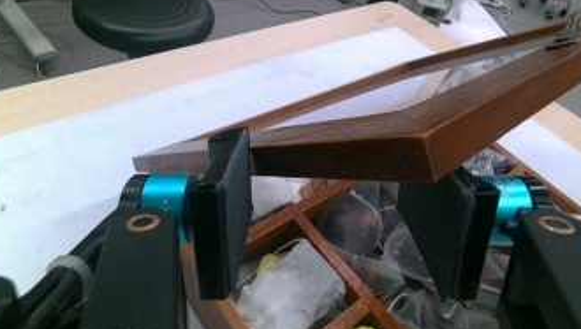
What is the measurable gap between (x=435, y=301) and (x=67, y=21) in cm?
168.4

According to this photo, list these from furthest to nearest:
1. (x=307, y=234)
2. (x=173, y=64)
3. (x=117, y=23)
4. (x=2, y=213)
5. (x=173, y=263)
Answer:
1. (x=117, y=23)
2. (x=173, y=64)
3. (x=2, y=213)
4. (x=307, y=234)
5. (x=173, y=263)

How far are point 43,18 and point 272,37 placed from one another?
1.39 metres

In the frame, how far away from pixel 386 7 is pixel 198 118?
1.409 feet

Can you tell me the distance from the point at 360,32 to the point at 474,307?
16.32 inches

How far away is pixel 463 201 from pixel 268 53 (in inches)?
16.21

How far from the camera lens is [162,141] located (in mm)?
307

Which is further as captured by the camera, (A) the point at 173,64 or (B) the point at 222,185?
(A) the point at 173,64

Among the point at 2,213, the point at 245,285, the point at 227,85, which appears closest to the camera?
the point at 245,285

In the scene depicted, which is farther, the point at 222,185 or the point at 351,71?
the point at 351,71

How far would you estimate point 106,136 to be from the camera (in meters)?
0.30

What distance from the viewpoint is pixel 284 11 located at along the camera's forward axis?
6.115ft

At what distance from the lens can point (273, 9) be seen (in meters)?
1.85

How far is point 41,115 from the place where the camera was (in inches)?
12.65

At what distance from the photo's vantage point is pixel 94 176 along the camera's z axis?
0.894 feet

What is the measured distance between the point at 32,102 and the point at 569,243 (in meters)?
0.39

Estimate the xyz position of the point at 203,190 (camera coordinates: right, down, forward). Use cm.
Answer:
(-1.7, 0.5, 7.6)

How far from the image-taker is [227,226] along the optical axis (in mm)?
78

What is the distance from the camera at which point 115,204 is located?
26.1cm

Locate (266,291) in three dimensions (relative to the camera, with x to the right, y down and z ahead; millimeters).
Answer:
(-12, 62, 190)

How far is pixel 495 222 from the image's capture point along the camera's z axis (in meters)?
0.08

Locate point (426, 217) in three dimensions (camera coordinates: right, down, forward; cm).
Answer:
(3.2, 1.2, 8.9)

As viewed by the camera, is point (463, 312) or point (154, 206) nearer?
point (154, 206)
